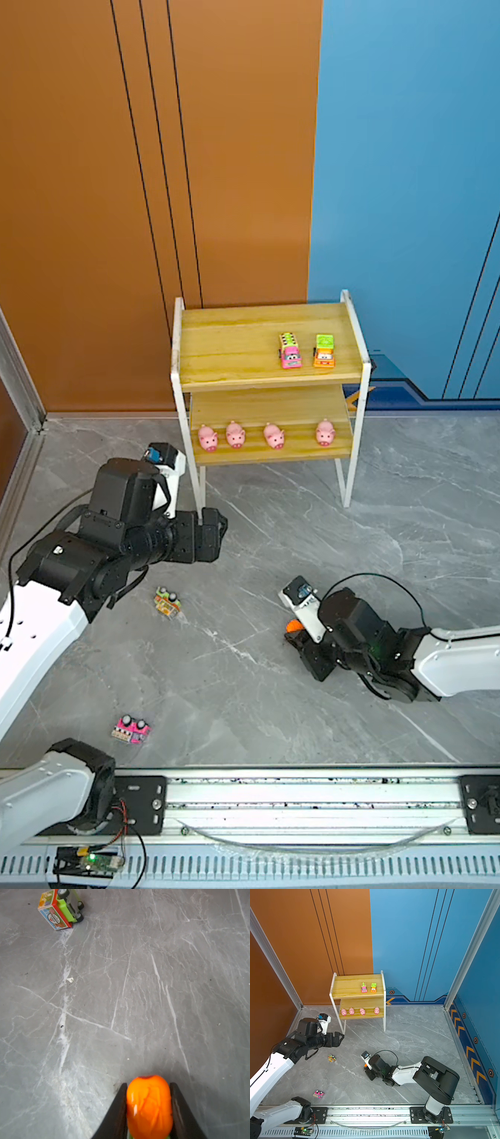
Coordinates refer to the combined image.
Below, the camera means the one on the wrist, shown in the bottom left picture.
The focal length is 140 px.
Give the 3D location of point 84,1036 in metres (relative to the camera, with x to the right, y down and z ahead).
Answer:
(-0.035, 0.019, 0.136)

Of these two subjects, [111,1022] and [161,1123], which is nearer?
[161,1123]

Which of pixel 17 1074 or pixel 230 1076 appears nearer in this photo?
pixel 230 1076

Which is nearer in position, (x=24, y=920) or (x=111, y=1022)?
(x=111, y=1022)

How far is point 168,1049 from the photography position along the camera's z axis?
115 mm

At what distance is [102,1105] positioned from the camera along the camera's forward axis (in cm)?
11.4

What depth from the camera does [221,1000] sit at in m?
0.12

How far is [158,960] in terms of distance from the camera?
148 millimetres

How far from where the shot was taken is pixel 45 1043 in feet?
0.47

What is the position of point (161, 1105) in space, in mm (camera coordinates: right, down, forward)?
(20, 46, 75)

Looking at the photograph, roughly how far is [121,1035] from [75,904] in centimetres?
16.8

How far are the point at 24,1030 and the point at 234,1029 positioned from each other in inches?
7.56

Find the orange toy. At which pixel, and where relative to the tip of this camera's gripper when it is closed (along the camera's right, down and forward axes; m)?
(149, 1105), offset (-0.002, -0.002, -0.019)

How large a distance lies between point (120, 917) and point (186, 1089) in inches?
7.72

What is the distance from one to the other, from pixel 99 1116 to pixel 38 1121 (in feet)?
0.15

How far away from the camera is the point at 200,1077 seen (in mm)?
103

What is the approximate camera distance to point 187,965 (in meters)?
0.14

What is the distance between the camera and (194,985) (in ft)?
0.42
